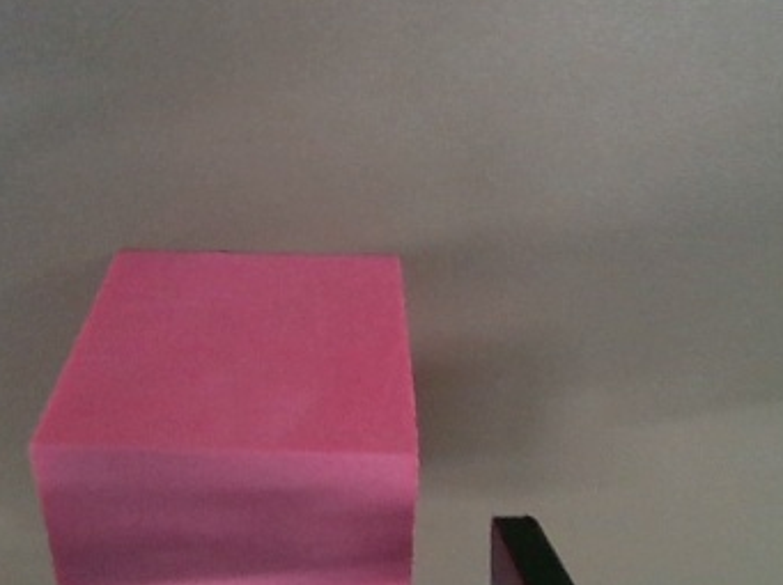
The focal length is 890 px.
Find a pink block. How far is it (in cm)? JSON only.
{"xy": [228, 450], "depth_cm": 13.0}
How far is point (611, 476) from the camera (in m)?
0.204
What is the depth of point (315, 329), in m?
0.158
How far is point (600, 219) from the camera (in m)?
0.174
